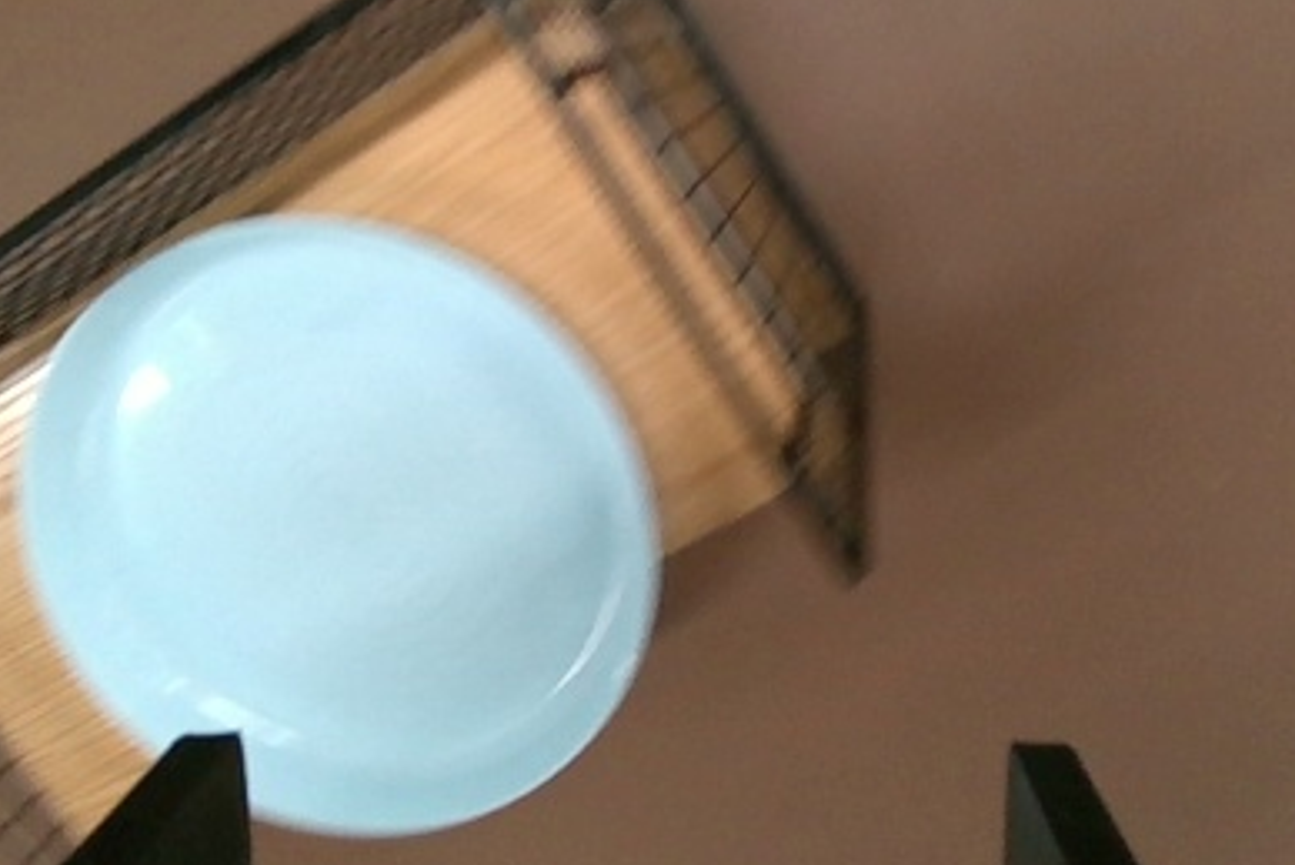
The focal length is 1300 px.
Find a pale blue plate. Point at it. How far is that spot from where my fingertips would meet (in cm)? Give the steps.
Where the fingertips would meet: at (641, 776), depth ≈ 16.4 cm
Pale blue plate: at (335, 492), depth ≈ 36.9 cm
Ahead = object depth - fingertip depth = 36.9 - 16.4 = 20.5 cm
Right of the fingertips ≈ -10.1 cm
Down from the fingertips ≈ -0.6 cm
Straight-line distance = sqrt(ahead^2 + right^2 + down^2) = sqrt(20.5^2 + (-10.1)^2 + (-0.6)^2) = 22.9 cm
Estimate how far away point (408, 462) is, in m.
0.364
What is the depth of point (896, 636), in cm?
54.3
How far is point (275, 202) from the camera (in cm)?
35.7
